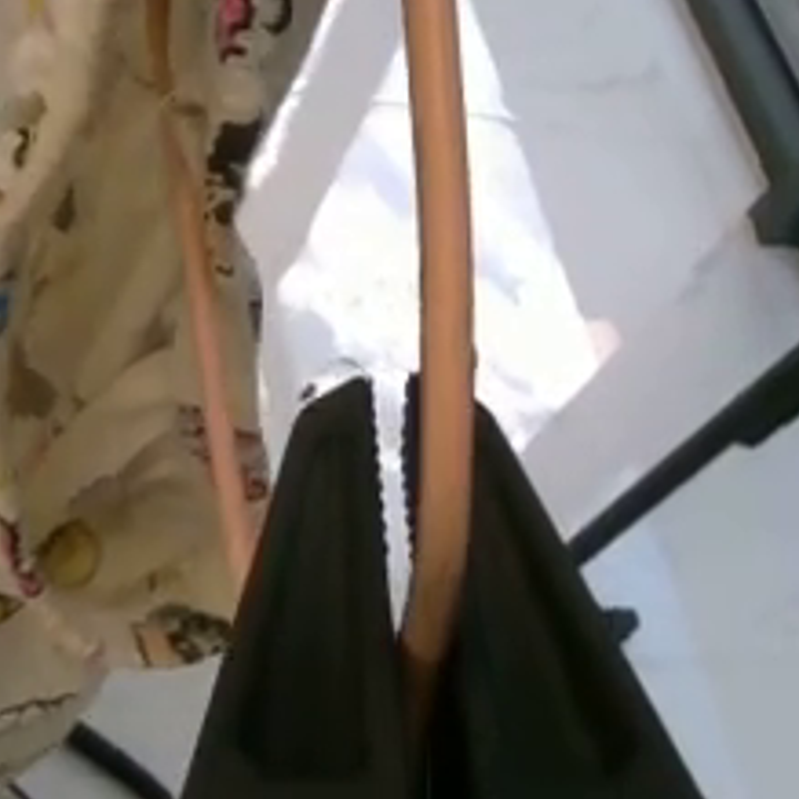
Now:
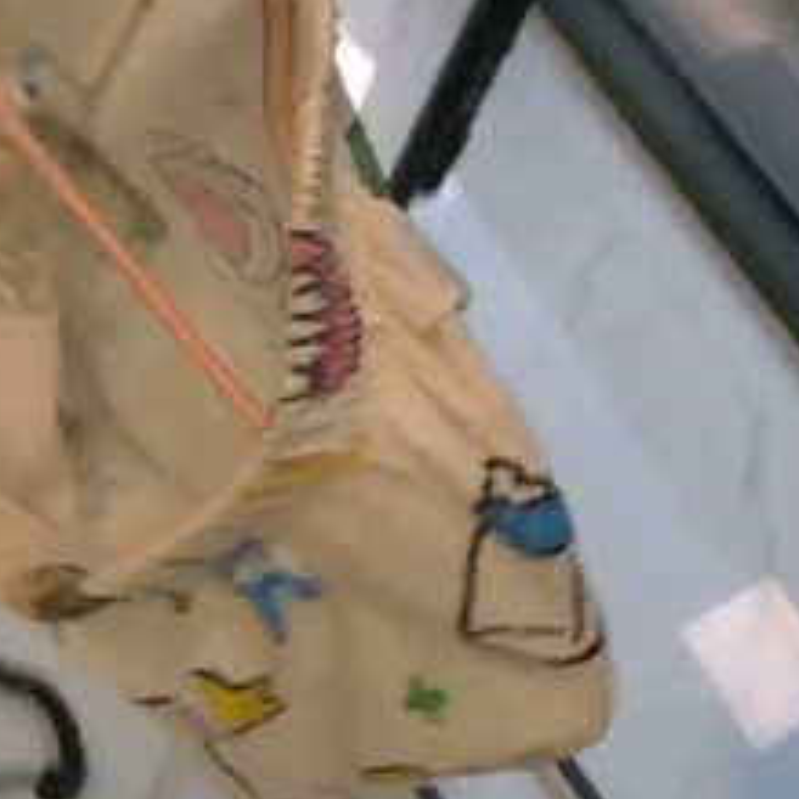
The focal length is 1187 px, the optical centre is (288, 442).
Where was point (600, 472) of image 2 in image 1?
[786, 790]
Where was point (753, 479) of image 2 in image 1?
out of view
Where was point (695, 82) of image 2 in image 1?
out of view
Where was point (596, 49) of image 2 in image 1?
out of view
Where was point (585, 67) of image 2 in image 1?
out of view
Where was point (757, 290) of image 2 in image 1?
out of view
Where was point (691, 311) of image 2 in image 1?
out of view
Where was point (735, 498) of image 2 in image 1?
out of view
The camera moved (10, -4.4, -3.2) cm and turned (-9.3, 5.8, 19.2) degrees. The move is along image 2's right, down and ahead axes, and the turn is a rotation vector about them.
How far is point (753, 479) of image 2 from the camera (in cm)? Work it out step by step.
In image 1: out of view, so can't triangulate
Estimated depth ≈ 139.7 cm
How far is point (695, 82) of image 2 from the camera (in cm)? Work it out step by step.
In image 1: out of view, so can't triangulate
Estimated depth ≈ 154.5 cm
